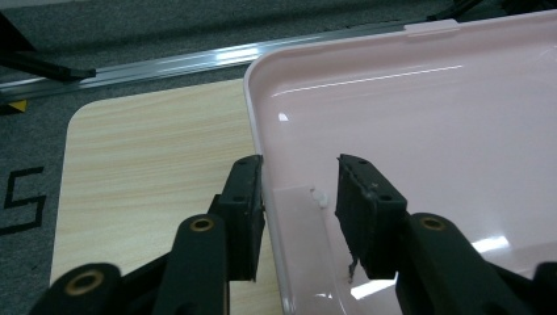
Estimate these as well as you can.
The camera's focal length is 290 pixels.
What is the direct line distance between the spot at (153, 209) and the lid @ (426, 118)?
20.1 centimetres
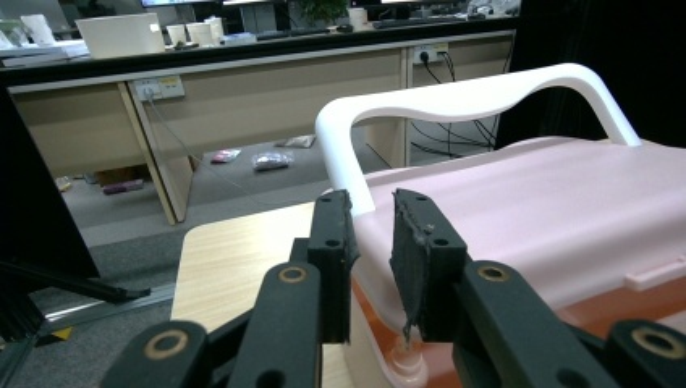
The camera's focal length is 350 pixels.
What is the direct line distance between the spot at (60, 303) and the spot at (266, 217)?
118.5 centimetres
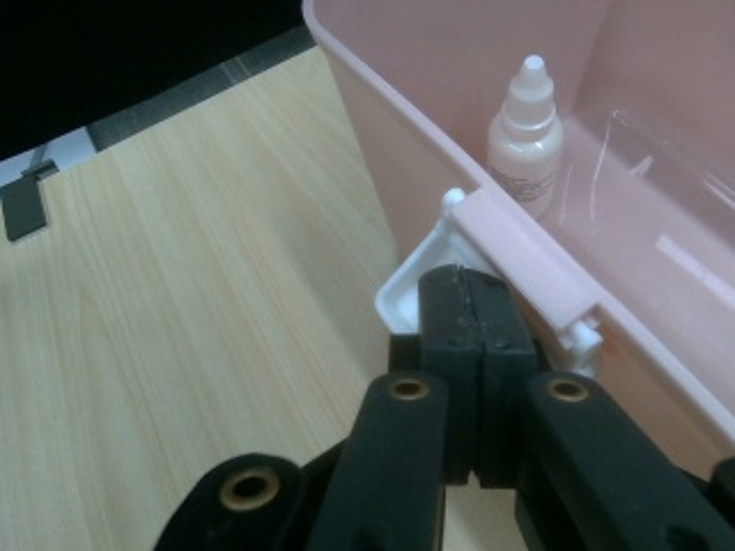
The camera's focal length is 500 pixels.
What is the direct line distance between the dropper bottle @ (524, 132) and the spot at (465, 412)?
14.3 centimetres
